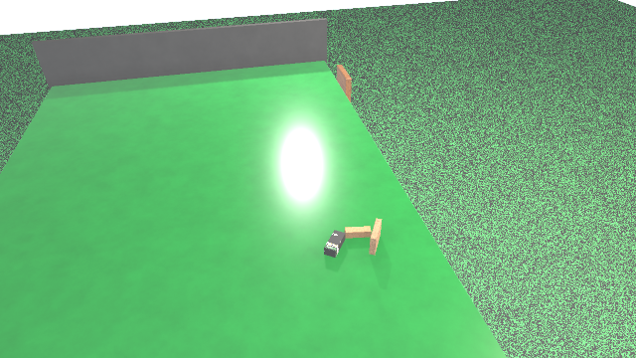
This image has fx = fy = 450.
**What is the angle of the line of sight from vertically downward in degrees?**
54°

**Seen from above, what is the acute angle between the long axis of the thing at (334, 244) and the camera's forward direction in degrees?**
24°

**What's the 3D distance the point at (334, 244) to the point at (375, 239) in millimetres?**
93 mm

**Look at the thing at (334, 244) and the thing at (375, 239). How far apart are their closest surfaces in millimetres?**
62 mm

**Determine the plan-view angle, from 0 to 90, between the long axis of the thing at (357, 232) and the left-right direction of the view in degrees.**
3°

